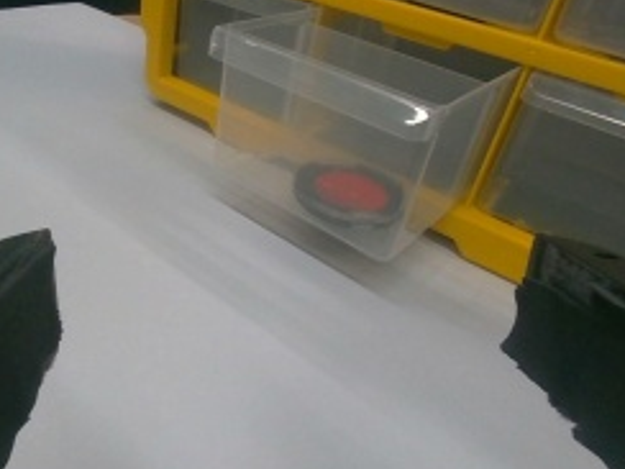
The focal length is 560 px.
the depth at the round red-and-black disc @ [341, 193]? 10.6 inches
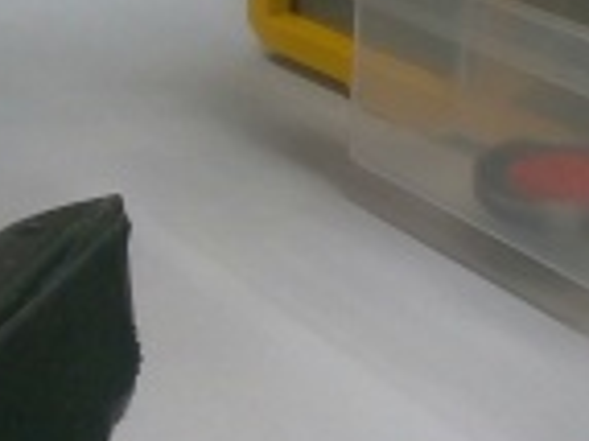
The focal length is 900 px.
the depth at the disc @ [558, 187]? 10.5 inches
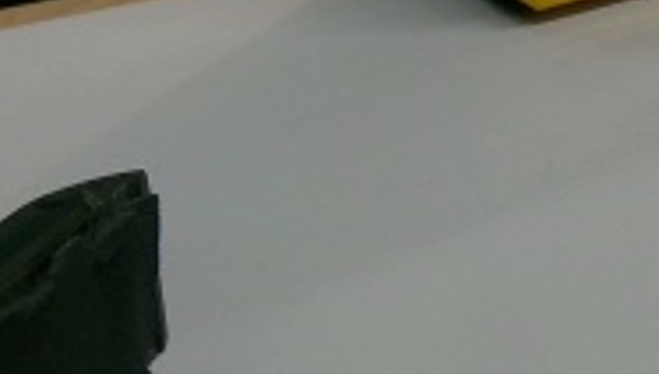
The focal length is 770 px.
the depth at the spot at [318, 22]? 14.9 inches
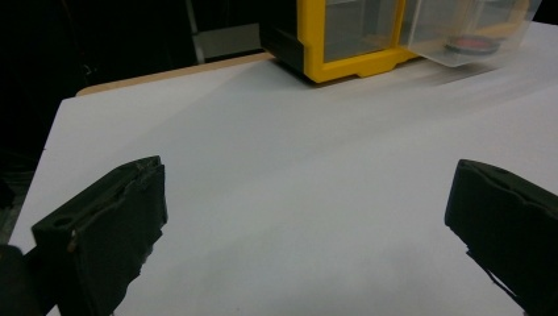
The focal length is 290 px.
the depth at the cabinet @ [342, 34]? 13.2 inches
